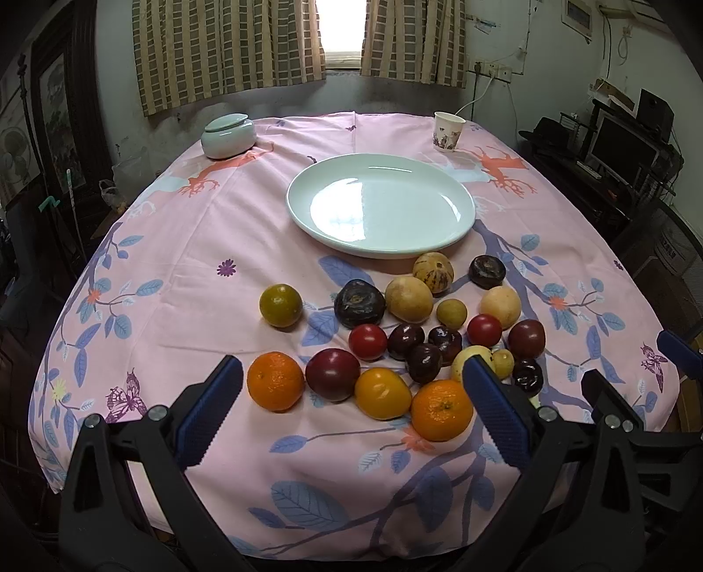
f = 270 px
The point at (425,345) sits 19cm from the camera.
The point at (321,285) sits 28cm from the camera.
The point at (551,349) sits 22cm from the camera.
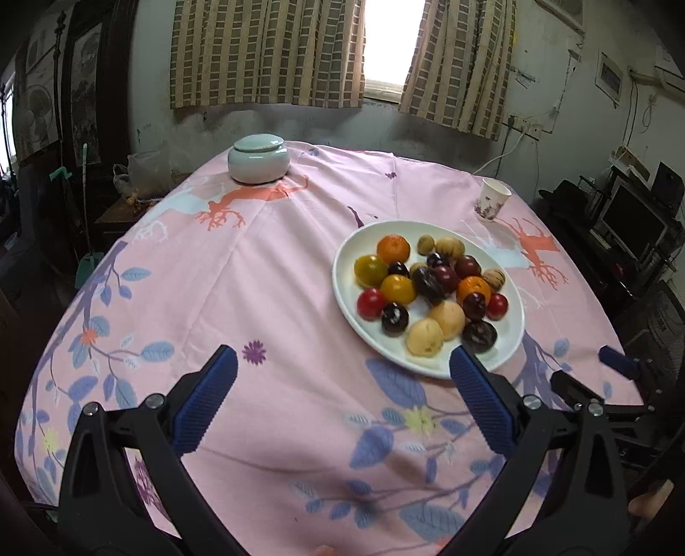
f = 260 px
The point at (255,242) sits 37cm from the camera.
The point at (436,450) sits 19cm from the camera.
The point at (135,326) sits 23cm from the camera.
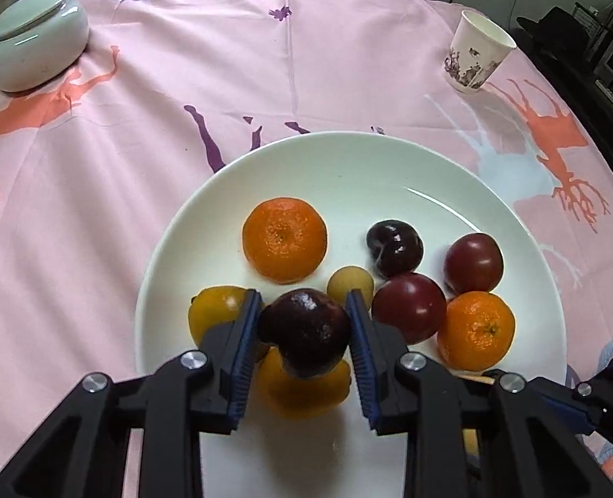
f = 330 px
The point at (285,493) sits 14cm from the camera.
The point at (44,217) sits 18cm from the camera.
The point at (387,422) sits 7cm from the camera.
